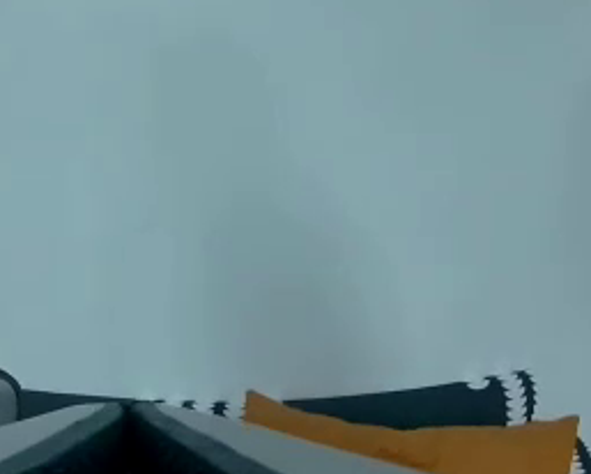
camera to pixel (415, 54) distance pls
approx. 71.9 centimetres
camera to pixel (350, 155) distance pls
approx. 73.2 centimetres
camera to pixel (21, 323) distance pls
approx. 70.5 centimetres
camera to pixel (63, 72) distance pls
approx. 65.6 centimetres
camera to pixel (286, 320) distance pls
approx. 75.7 centimetres
